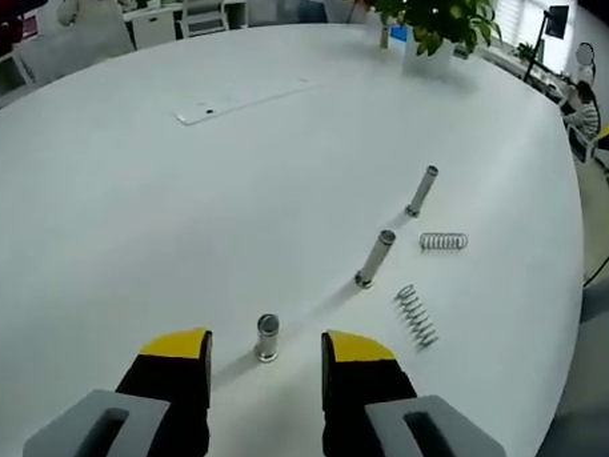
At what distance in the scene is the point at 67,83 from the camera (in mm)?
489

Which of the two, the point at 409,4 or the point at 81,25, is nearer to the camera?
the point at 409,4

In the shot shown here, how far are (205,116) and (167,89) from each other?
161mm

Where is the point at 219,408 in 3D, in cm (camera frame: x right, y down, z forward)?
(-5.1, 11.8, 15.0)

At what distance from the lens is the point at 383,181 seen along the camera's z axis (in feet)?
1.033

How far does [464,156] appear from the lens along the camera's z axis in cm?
38.5

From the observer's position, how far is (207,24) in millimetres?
2174

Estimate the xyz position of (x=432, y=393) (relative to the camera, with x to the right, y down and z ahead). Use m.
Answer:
(0.098, 0.123, 0.168)

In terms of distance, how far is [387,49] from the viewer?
818 millimetres

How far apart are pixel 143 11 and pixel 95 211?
10.241 feet

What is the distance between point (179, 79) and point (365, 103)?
1.231 feet

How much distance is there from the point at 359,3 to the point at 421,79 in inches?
32.89

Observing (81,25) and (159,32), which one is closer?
(81,25)

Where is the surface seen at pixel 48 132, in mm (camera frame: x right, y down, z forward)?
(-455, -164, 326)

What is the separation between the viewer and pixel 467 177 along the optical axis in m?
0.347

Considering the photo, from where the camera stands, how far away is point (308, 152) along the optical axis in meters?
0.335

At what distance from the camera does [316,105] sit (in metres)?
0.425

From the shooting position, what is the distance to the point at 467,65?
952 millimetres

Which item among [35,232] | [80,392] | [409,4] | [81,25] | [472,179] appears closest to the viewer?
[80,392]

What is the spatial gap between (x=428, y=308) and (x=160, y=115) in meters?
0.437

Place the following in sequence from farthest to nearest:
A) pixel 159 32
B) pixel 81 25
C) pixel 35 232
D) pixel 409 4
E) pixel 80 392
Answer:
pixel 159 32
pixel 81 25
pixel 409 4
pixel 35 232
pixel 80 392

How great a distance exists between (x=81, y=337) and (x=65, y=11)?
245.3 cm

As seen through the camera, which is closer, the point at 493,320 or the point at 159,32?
the point at 493,320
